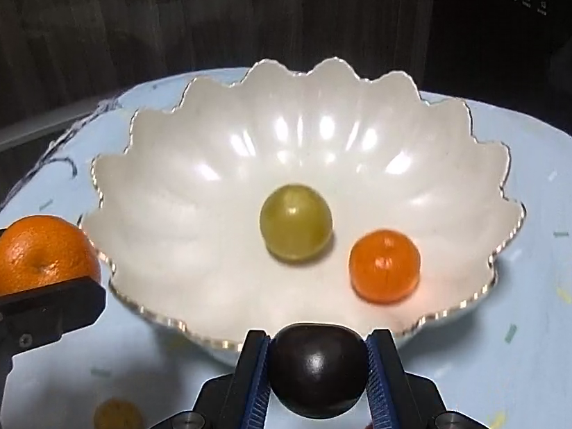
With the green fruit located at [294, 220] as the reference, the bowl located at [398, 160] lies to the right in the picture.
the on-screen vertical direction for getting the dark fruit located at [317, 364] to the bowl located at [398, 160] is up
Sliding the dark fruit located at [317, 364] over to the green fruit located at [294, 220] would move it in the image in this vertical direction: up.
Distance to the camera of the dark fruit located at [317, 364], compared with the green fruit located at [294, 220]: closer.
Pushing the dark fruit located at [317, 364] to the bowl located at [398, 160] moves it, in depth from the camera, farther
